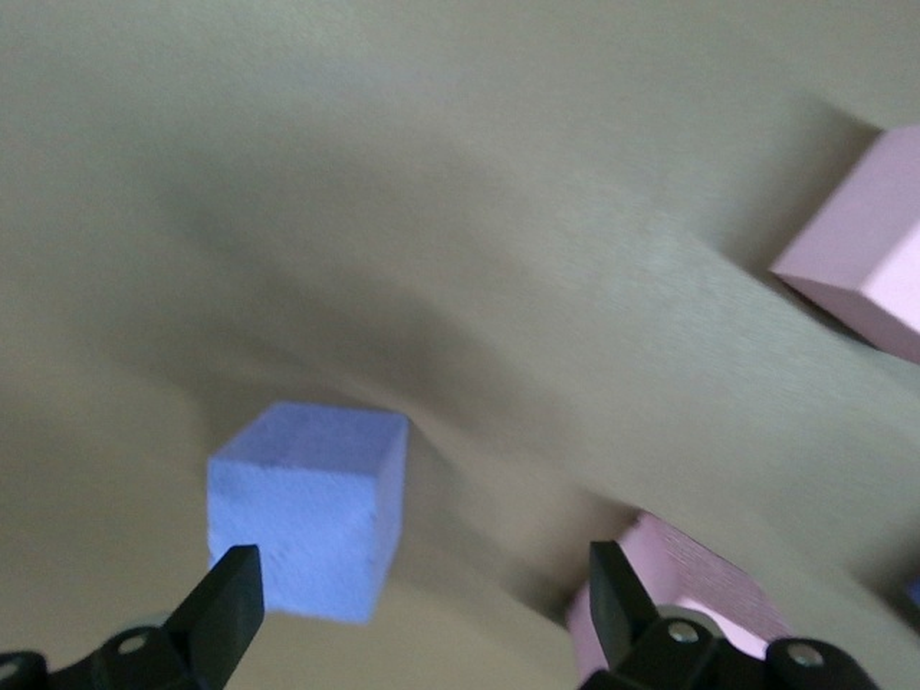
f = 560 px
Measured from the fingertips, the pink block seen at 851,262 is 159 mm away.
The side-to-side move that centers the gripper on the blue block seen at 305,485 is 41 mm to the left.
Looking down the gripper's axis, the fingertips are behind the blue block seen at 305,485 by 22 mm.
The gripper, to aim squarely at the blue block seen at 305,485, must move in the image up.
